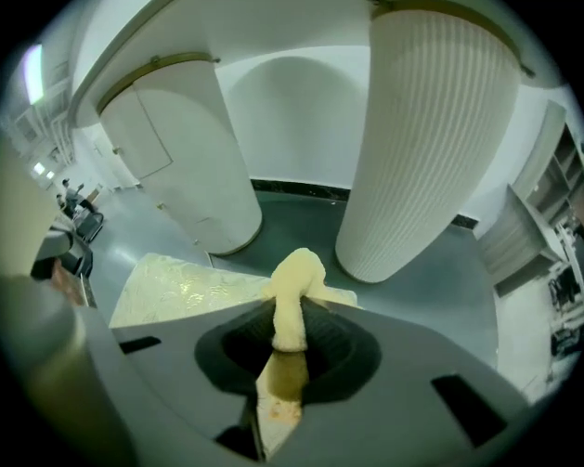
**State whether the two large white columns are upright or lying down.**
Upright

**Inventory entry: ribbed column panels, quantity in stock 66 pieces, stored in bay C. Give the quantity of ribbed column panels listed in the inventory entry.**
The entry lists 66 pieces in stock.

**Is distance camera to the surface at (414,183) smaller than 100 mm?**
No

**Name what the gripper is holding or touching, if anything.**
A soft-looking pale yellow item

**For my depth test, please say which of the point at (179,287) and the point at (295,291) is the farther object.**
The point at (179,287)

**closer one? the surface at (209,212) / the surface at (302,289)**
The surface at (302,289)

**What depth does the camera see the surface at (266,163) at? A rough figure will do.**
767 mm

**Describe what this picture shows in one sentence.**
A fisheye view from a gripper shows a pale yellow item between dark jaws, with two large white columns, one smooth and one ribbed, standing on a grey-green floor in a bright indoor space.

